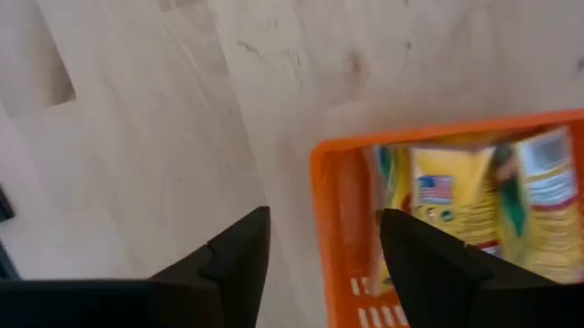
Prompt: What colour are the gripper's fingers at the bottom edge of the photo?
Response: Black

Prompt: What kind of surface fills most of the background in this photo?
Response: It is a pale, greyish surface that looks like light wood.

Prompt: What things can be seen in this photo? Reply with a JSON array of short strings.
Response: ["orange basket", "yellow packages with coloured markings", "black gripper fingers", "light wood-look surface"]

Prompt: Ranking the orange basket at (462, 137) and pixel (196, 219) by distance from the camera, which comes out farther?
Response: Pixel (196, 219).

